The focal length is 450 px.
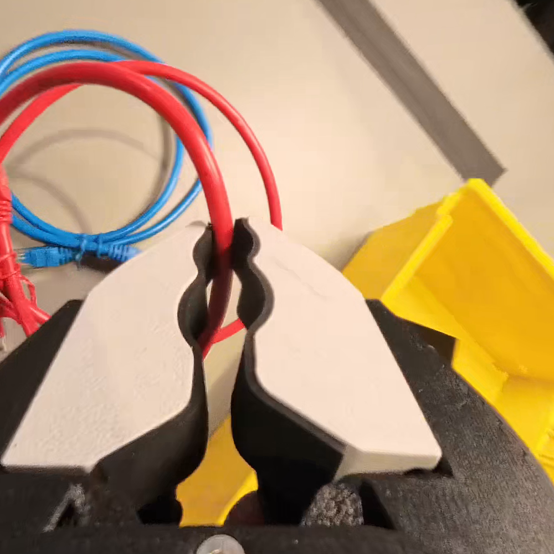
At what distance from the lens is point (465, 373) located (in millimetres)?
411

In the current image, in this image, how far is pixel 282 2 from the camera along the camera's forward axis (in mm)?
351

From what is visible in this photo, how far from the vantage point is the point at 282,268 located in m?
0.105

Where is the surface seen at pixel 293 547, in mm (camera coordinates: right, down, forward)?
(1, 31, 53)

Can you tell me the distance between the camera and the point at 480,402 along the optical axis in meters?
0.078

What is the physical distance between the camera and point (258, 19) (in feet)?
1.120

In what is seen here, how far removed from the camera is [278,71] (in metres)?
0.347

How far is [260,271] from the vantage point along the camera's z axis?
4.07 inches

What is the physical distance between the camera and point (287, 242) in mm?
115

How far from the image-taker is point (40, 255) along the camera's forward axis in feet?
0.841

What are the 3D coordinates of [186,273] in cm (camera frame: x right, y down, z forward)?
(-2.2, -0.1, 10.1)
